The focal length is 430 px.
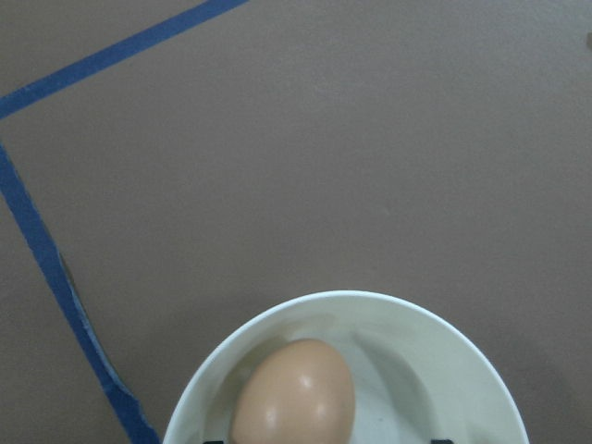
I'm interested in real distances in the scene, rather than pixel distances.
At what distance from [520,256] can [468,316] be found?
0.04 meters

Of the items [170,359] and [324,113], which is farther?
[324,113]

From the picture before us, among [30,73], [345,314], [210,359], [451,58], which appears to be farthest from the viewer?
[451,58]

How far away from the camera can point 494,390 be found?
153 millimetres

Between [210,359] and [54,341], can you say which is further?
[54,341]

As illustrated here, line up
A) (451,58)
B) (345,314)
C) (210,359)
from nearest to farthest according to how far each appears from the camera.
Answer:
(210,359) < (345,314) < (451,58)

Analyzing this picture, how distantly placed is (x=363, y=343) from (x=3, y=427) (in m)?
0.15

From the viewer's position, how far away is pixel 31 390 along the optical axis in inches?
6.94

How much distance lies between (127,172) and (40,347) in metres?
0.08

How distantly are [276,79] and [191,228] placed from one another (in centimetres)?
8.8

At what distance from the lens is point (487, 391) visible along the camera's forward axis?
6.11 inches

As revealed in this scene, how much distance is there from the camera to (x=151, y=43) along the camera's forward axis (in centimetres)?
21.7

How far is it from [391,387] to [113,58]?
203 millimetres

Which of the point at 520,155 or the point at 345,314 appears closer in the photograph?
the point at 345,314

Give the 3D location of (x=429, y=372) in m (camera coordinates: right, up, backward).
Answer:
(0.054, -0.060, -0.174)

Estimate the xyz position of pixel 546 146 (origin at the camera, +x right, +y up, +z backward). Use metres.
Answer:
(0.130, 0.041, -0.224)

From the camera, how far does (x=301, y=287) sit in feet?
0.64

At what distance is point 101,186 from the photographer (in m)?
0.20

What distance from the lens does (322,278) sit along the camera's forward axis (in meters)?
0.20

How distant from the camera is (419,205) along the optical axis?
0.21 meters

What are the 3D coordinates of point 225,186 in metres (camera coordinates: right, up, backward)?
(-0.034, 0.018, -0.204)

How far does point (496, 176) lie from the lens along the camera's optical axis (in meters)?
0.22

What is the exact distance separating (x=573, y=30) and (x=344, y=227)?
17.9cm
